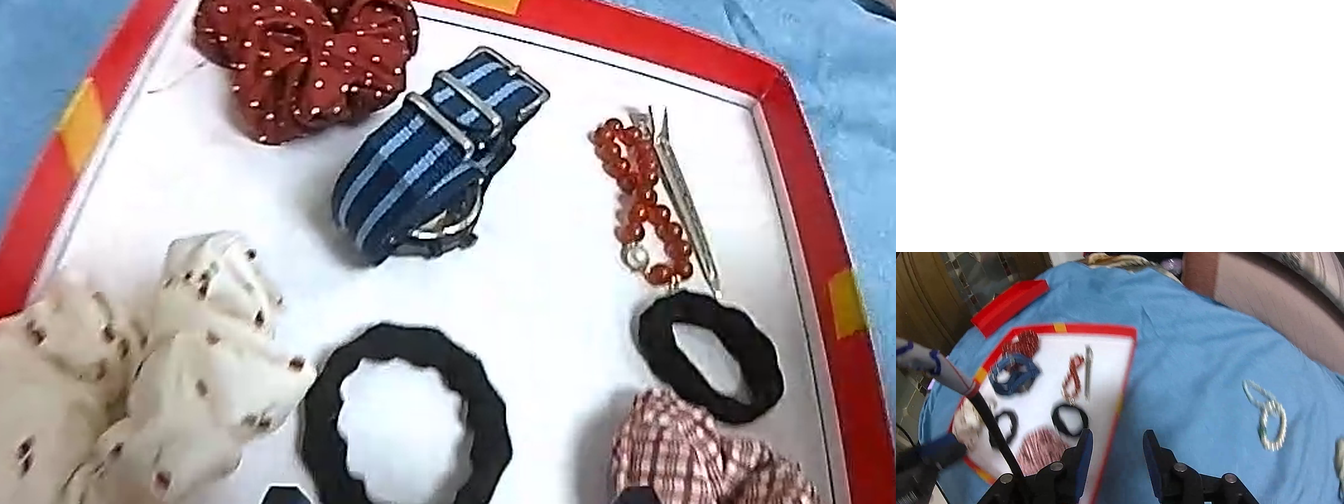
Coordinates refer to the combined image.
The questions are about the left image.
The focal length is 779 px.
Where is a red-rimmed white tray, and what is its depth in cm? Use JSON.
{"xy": [789, 122], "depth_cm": 31.0}
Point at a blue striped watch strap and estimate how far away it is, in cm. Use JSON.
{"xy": [434, 169], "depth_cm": 18.4}
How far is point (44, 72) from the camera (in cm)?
24.1
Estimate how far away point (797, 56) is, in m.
0.376
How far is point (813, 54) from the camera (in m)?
0.385
